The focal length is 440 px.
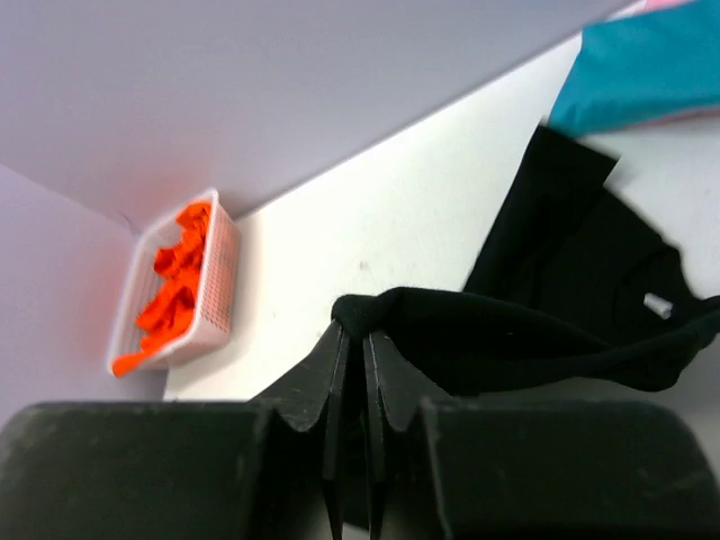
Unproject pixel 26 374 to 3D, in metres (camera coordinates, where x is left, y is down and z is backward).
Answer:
(0.551, 0.176, -0.728)

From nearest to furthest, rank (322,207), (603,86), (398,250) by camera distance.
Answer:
(603,86) → (398,250) → (322,207)

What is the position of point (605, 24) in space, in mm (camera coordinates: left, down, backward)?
(-327, -322, -576)

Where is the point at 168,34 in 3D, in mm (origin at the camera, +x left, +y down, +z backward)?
(275, -340, -635)

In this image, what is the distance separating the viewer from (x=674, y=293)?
414 millimetres

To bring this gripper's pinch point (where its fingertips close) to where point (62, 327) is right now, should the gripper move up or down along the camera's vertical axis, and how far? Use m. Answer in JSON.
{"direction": "down", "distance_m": 0.090}

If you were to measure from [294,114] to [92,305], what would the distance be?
54.1 centimetres

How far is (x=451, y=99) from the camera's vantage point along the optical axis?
2.496ft

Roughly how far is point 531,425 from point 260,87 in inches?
30.47

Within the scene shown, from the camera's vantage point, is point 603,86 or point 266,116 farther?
point 266,116

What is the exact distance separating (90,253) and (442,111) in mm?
743

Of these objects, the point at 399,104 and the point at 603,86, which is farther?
the point at 399,104

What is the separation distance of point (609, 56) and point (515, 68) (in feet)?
0.589

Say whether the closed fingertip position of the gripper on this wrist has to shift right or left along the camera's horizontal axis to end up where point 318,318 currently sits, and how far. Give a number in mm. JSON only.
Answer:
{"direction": "left", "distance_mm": 58}

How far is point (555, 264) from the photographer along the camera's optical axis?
0.493 m

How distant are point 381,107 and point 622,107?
0.381 metres

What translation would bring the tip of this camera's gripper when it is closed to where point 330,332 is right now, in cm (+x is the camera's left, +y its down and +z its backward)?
(0.5, 0.0, 2.1)

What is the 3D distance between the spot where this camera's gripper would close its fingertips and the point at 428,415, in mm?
117

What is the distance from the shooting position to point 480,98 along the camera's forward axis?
28.14 inches

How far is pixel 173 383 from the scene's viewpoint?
856 millimetres

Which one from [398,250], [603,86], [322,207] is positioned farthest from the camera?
[322,207]

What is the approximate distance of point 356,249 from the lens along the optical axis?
0.725 meters

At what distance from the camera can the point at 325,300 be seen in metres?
0.712

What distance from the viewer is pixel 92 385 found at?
2.652 feet

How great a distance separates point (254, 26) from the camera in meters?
0.636

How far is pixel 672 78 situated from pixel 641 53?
6.1cm

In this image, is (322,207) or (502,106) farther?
(322,207)
